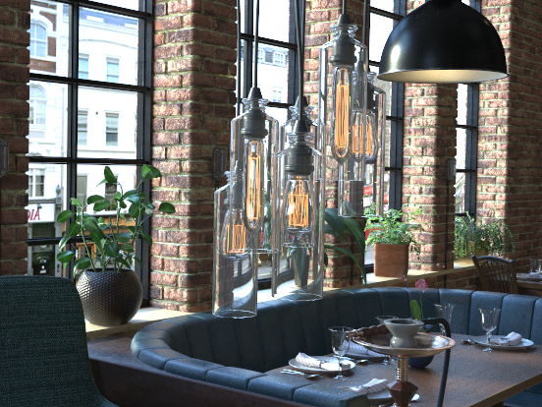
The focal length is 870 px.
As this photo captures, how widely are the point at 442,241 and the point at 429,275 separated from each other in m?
0.32

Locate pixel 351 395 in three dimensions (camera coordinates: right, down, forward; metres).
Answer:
(0.23, 0.55, 2.50)

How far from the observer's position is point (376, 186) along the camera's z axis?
1.49 metres

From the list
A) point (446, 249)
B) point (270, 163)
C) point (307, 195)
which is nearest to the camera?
point (307, 195)

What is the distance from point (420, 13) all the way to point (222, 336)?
159 cm

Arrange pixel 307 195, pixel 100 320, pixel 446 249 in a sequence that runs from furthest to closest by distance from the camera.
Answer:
pixel 446 249 → pixel 100 320 → pixel 307 195

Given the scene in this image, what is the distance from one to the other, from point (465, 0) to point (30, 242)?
447cm

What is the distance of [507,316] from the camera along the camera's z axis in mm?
4661

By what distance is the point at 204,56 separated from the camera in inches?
154

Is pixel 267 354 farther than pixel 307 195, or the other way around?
pixel 267 354

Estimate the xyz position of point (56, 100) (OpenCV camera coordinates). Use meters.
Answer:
(-0.91, -0.43, 3.60)

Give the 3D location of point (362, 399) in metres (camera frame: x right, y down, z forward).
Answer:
(0.26, 0.56, 2.52)

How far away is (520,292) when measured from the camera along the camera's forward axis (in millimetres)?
6217

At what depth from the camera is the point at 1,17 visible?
119 inches

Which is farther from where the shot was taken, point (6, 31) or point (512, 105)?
point (512, 105)

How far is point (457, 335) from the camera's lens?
173 inches

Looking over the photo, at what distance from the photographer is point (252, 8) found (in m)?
4.62

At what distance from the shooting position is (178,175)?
12.9 ft

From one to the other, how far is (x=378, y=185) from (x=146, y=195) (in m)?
2.65

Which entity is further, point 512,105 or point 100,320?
point 512,105

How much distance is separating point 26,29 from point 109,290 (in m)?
1.07

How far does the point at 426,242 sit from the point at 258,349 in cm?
223

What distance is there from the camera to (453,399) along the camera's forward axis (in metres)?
3.14
